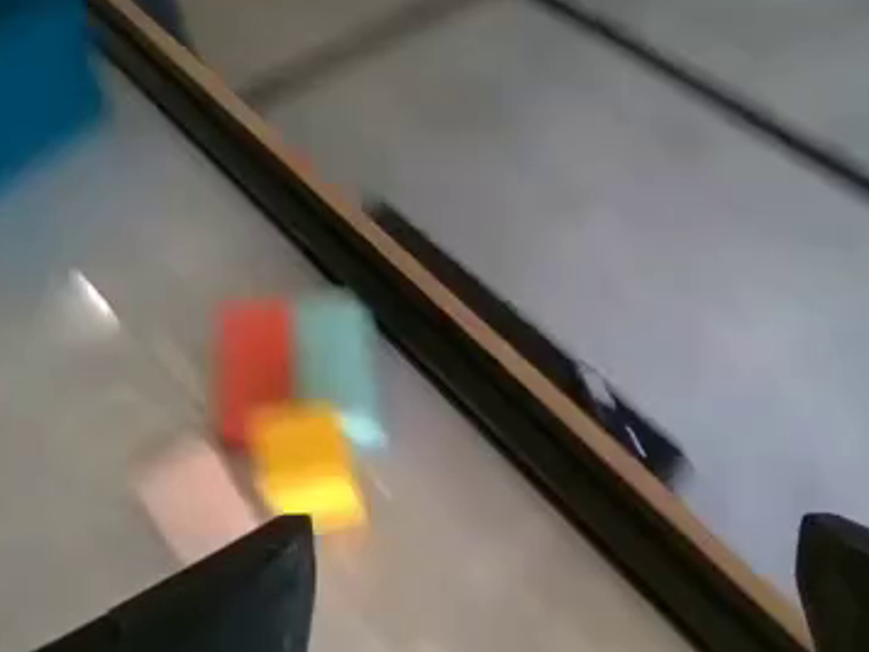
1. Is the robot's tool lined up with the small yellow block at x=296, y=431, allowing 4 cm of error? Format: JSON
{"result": false}
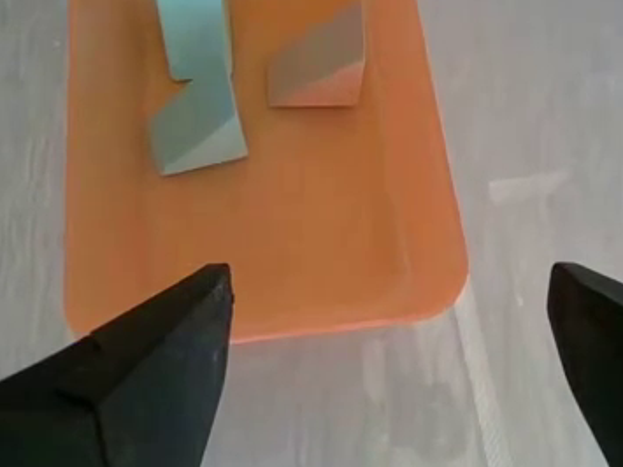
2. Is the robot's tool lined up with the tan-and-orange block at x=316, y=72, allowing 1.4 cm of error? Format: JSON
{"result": false}
